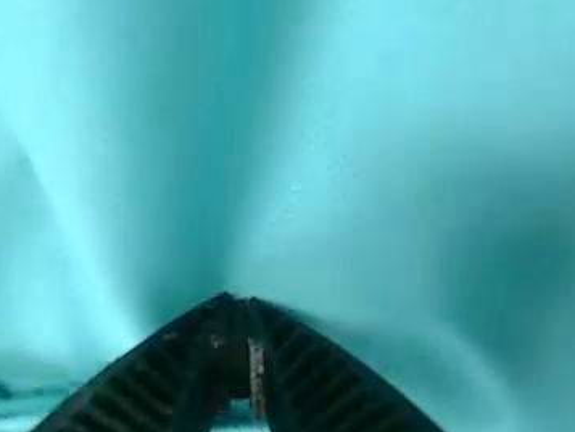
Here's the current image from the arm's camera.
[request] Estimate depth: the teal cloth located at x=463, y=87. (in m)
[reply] 0.105 meters
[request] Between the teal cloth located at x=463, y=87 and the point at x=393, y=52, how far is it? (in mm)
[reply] 11 millimeters
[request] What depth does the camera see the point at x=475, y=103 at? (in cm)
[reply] 10.6 centimeters
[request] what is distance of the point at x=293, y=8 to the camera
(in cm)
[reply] 10.2 centimeters
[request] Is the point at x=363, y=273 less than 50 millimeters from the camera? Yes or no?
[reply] no
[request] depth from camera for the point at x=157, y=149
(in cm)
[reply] 11.5 centimeters
